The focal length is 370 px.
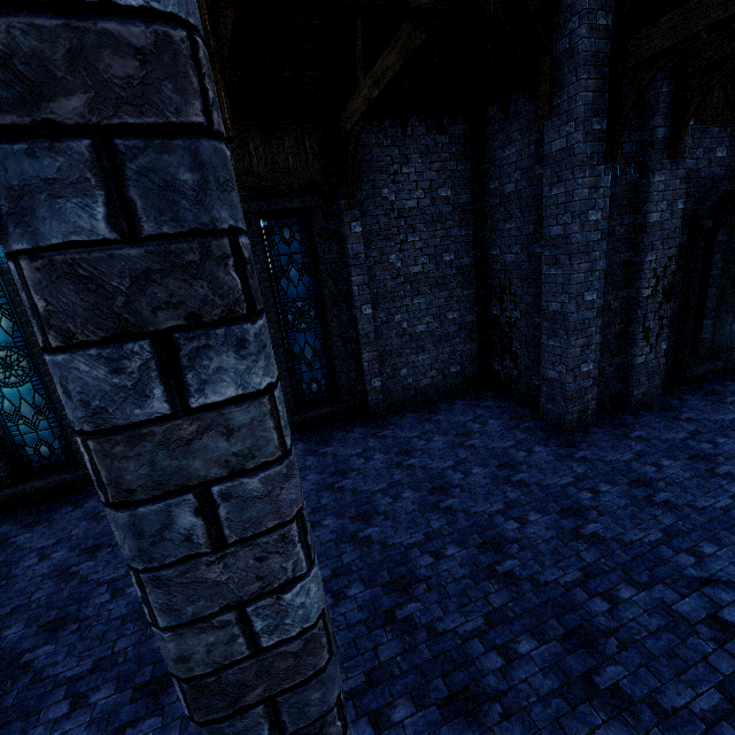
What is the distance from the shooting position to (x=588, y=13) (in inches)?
230

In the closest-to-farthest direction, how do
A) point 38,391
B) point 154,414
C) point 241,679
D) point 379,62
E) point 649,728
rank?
point 154,414 → point 241,679 → point 649,728 → point 379,62 → point 38,391

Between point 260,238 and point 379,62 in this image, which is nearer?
point 379,62

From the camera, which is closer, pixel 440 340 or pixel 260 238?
pixel 260 238

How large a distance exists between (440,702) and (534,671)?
103 centimetres

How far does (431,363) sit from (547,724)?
7.68 metres

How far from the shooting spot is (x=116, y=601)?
5.29 m

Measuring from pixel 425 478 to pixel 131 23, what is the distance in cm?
720

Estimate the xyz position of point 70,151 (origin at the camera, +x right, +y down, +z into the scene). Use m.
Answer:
(-0.58, -0.43, 0.72)

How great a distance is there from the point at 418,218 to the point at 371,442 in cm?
562

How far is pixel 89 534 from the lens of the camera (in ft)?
22.3

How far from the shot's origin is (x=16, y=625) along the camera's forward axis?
5.12 m

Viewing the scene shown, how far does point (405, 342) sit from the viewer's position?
9.84 m

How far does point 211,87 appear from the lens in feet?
2.74

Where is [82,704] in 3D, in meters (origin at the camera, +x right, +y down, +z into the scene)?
(-3.13, 3.70, 4.03)

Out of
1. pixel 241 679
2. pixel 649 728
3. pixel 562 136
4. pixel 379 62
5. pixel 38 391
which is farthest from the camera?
pixel 38 391

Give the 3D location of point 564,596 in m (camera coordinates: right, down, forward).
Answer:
(2.42, 2.81, 4.51)

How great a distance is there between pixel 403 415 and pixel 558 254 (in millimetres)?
5242

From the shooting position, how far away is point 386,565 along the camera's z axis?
17.4 ft

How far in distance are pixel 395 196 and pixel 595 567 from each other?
8152 mm

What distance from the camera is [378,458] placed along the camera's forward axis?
8.02 m

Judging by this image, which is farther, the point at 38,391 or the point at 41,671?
the point at 38,391

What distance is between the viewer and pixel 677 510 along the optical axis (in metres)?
5.58
